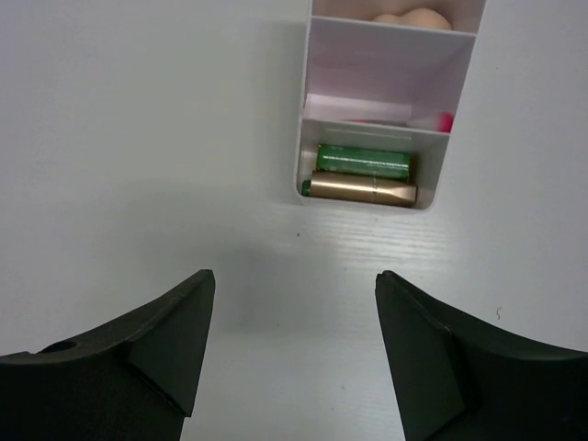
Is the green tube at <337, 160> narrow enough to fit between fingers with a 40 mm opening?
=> Yep
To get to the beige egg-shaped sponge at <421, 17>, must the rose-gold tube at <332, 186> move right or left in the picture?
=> right
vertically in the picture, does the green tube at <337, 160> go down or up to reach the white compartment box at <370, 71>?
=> up
